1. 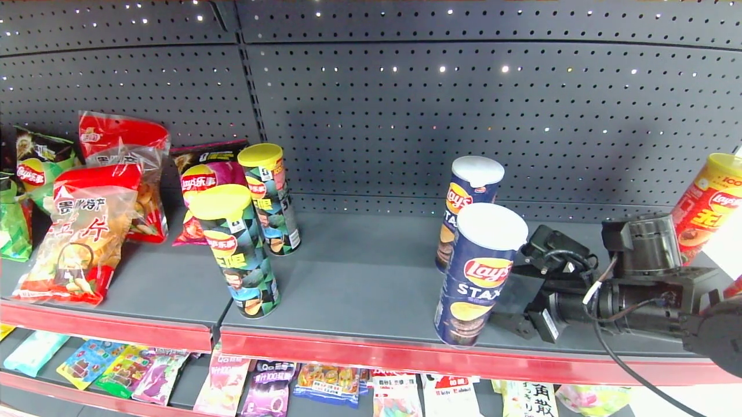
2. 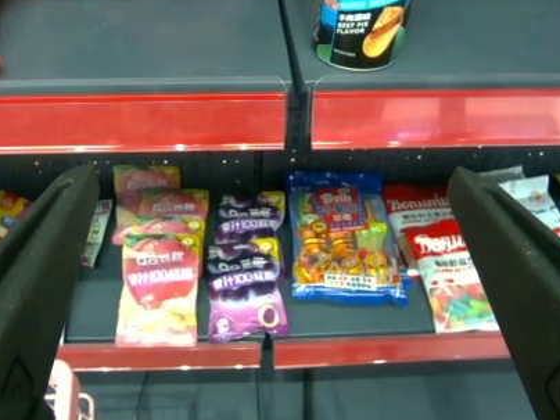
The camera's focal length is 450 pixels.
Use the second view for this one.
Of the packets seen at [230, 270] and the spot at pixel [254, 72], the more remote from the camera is the packets seen at [230, 270].
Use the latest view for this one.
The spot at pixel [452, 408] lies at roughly 95.1 centimetres from the camera.
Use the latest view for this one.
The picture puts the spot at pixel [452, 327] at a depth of 66.1 centimetres.
